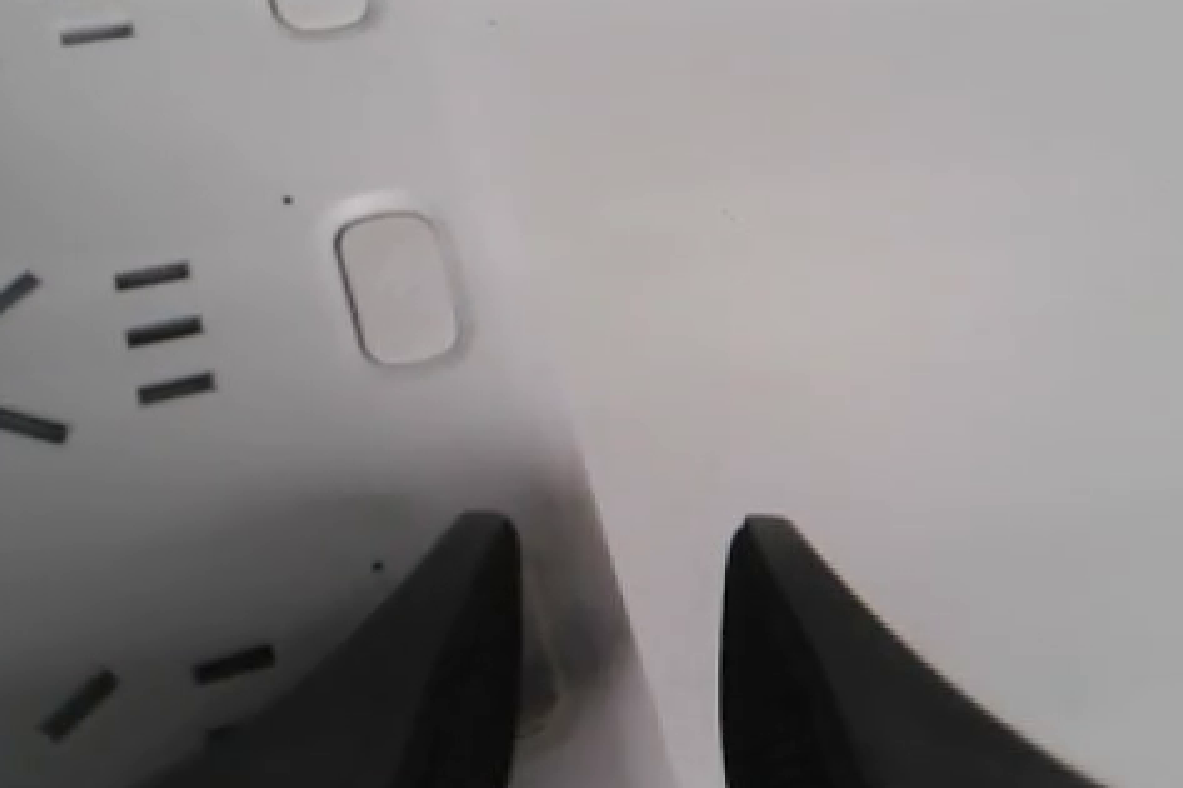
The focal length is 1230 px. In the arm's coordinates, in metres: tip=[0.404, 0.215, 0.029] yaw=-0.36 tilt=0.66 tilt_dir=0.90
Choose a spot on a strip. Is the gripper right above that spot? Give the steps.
Strip: at (86, 701)
Going straight down, the gripper lands at: (583, 669)
Offset right in the image ≈ -0.050 m
Offset up in the image ≈ -0.003 m
Image right, in the arm's axes = (cos(yaw), sin(yaw)) = (cos(-0.36), sin(-0.36)) = (0.936, -0.352)
Image up, in the arm's axes = (-sin(yaw), cos(yaw)) = (0.352, 0.936)
Move = offset right × image right + offset up × image up = -0.050 × (0.936, -0.352) + (-0.003) × (0.352, 0.936) = (-0.048, 0.015) m
Goal = tip + move = (0.404, 0.215) + (-0.048, 0.015) = (0.356, 0.230) m
Length of the move = √((-0.048)² + 0.015²) = 0.050 m
Lined up (within 0.02 m)? 0.050 ≥ 0.02, so no
